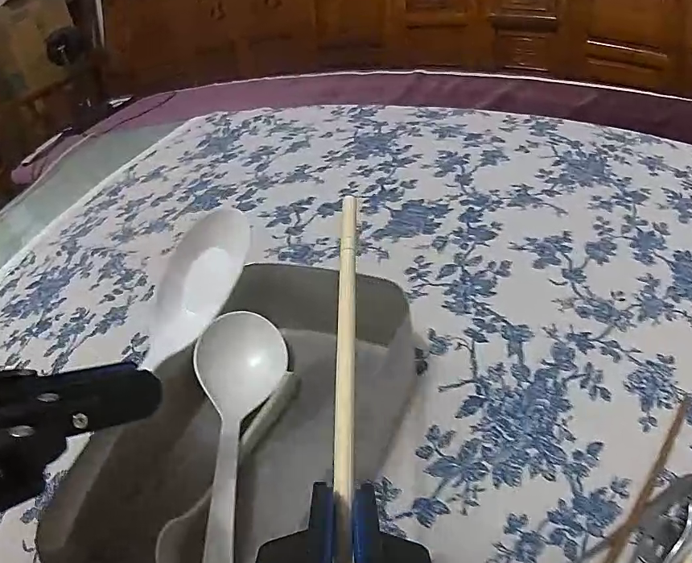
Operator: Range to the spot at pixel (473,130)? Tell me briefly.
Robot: From the lens, the spot at pixel (473,130) is about 539 mm away.
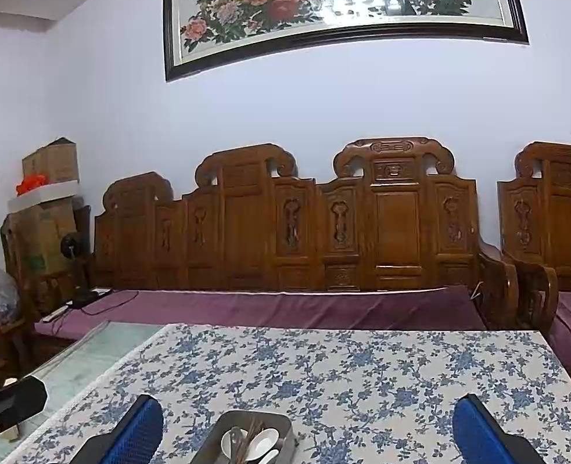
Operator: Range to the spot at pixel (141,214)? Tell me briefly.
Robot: From the lens, the spot at pixel (141,214) is about 1917 mm away.
